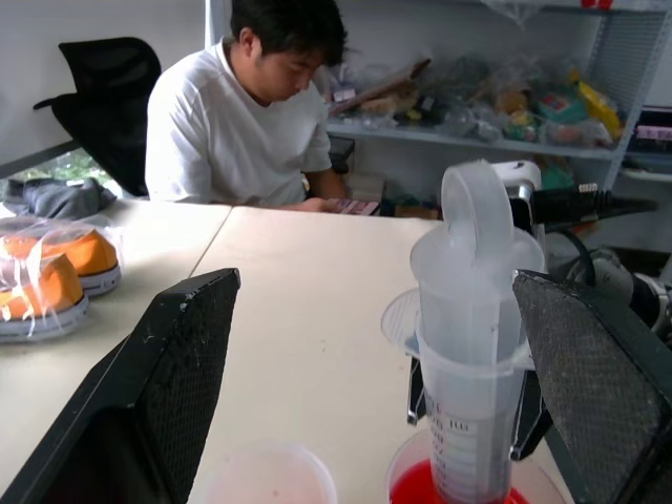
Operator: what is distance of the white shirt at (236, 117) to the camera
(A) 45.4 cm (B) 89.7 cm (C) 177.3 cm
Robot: (B)
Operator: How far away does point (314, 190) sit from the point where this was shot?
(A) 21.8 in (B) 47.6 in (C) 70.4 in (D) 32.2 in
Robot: (B)
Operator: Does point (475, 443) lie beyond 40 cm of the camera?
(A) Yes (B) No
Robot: (B)
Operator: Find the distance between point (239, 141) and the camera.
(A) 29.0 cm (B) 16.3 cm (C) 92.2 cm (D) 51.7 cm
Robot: (C)
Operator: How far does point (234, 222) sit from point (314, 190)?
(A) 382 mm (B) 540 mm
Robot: (B)
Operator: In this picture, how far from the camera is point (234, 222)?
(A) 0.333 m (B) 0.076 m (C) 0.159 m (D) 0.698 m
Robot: (D)
